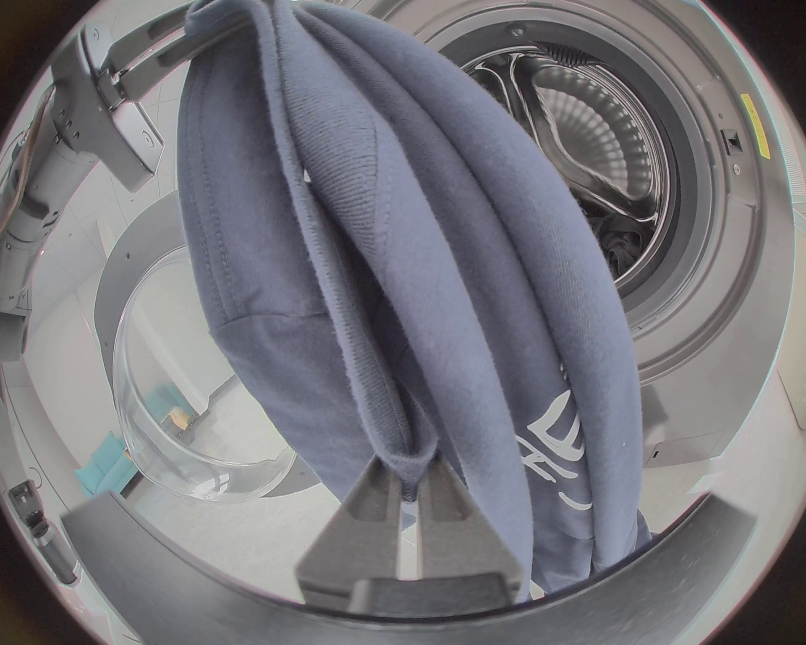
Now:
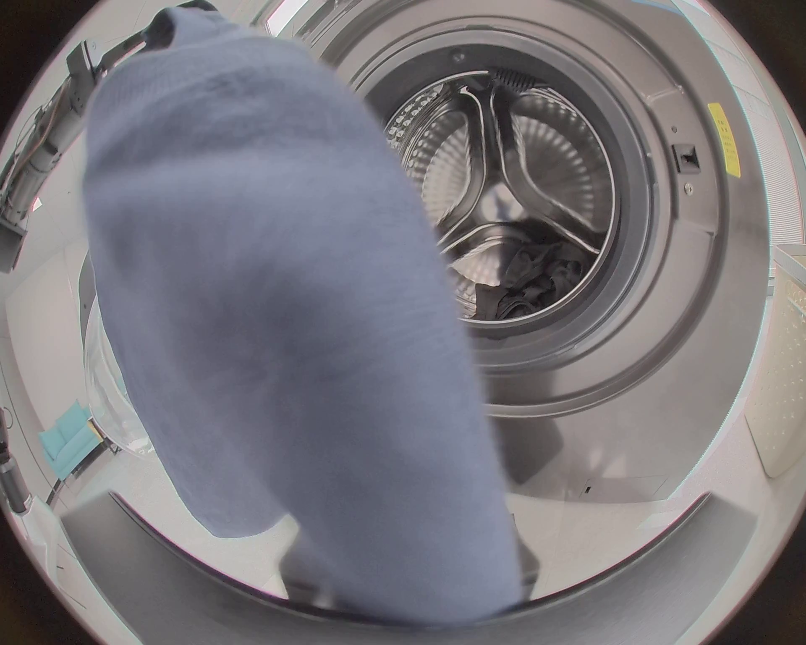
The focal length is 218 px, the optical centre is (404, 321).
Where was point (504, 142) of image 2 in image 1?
[531, 113]
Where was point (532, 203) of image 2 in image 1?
[568, 174]
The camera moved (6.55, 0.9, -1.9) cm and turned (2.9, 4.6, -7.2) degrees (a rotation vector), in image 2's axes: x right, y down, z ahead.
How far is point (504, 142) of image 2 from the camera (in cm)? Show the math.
In image 1: (531, 113)
Lens distortion: too large to triangulate
Depth by eye ≈ 32.1 cm
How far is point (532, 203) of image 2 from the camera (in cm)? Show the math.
In image 1: (568, 174)
Lens distortion: too large to triangulate
Depth by eye ≈ 34.5 cm
